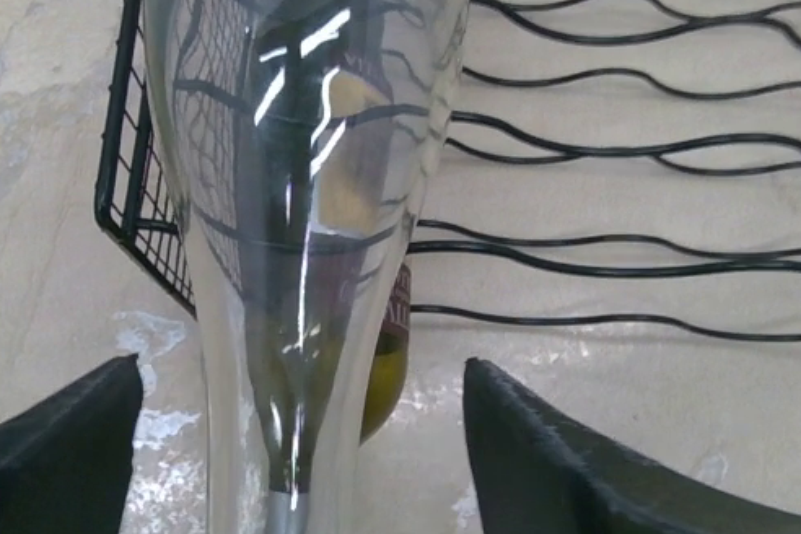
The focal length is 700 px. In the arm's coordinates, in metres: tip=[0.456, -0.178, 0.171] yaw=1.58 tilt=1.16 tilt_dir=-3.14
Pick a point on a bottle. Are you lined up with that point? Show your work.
Bottle: at (391, 393)
Going straight down, the gripper lands at: (300, 376)
Gap right in the picture ≈ 0.029 m
Gap up in the picture ≈ 0.009 m (as if seen from straight overhead; perspective puts the point's pixel below the landing spot)
Picture right, in the arm's axes = (cos(yaw), sin(yaw)) = (cos(1.58), sin(1.58)) = (-0.009, 1.000)
Picture up, in the arm's axes = (-sin(yaw), cos(yaw)) = (-1.000, -0.009)
Move = gap right × picture right + gap up × picture up = 0.029 × (-0.009, 1.000) + 0.009 × (-1.000, -0.009) = (-0.009, 0.029) m
New position = tip + move = (0.456, -0.178) + (-0.009, 0.029) = (0.447, -0.149) m
Distance to move = √((-0.009)² + 0.029²) = 0.030 m
Lined up (within 0.02 m)? 0.030 ≥ 0.02, so no
